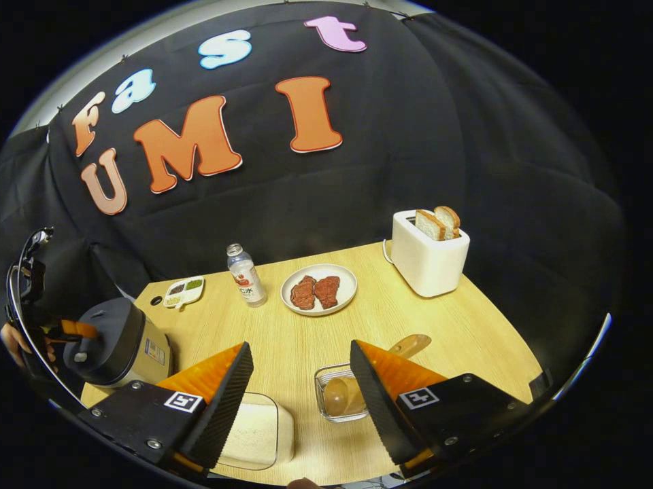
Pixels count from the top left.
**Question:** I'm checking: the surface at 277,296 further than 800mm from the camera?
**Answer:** No

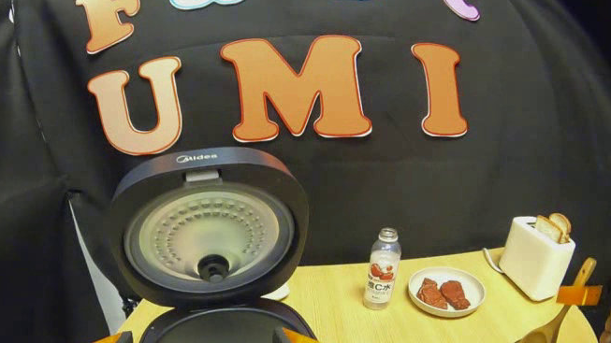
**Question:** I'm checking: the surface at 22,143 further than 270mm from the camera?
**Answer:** Yes

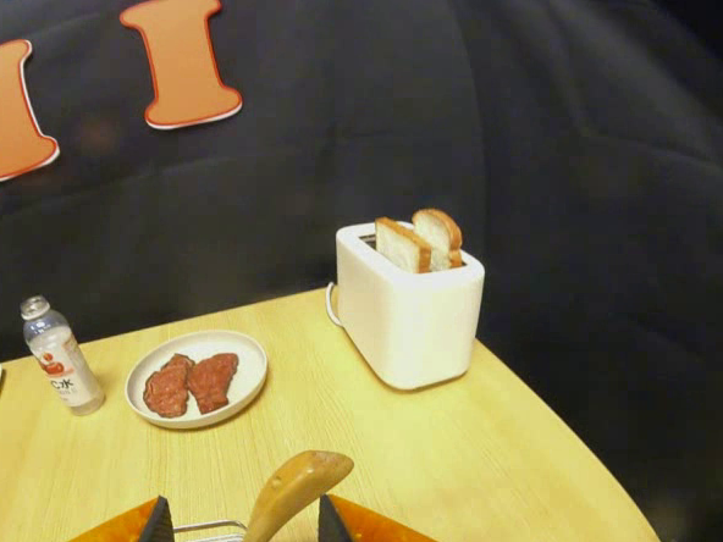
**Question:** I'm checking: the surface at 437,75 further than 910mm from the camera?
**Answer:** No

